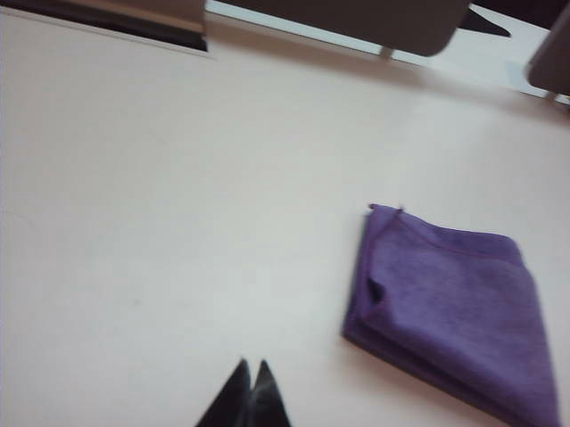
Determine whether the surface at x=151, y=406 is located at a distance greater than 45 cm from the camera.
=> No
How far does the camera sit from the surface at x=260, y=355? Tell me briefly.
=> The surface at x=260, y=355 is at a depth of 24.4 cm.
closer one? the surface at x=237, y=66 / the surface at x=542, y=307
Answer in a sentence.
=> Of the surface at x=237, y=66 and the surface at x=542, y=307, the one in front from the camera's view is the surface at x=542, y=307.
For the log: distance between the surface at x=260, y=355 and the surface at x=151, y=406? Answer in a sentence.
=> A string stretched from the surface at x=260, y=355 to the surface at x=151, y=406 would measure 6.6 cm.
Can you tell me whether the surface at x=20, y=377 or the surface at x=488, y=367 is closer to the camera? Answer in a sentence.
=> Of the surface at x=20, y=377 and the surface at x=488, y=367, the one in front from the camera's view is the surface at x=20, y=377.
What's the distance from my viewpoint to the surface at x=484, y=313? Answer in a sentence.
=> The camera is separated from the surface at x=484, y=313 by 30.4 cm.
